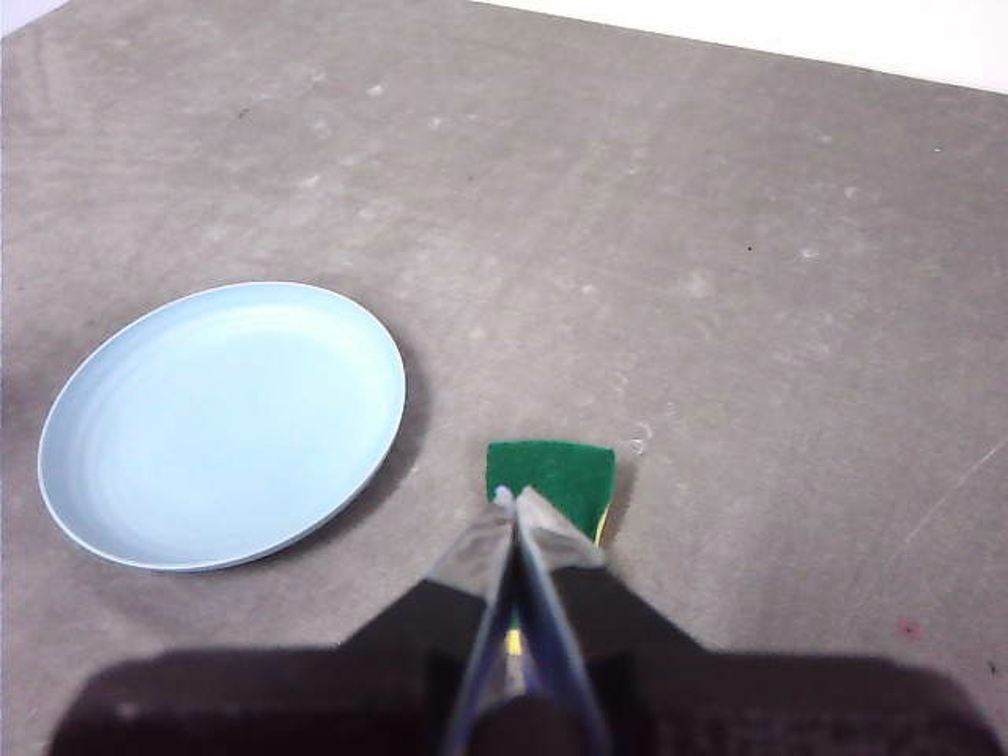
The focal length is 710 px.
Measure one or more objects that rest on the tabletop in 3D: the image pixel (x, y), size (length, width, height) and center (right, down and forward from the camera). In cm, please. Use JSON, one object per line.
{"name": "light blue plate", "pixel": [219, 427], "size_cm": [19.8, 18.9, 1.9], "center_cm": [-16.2, 2.2, 42.5]}

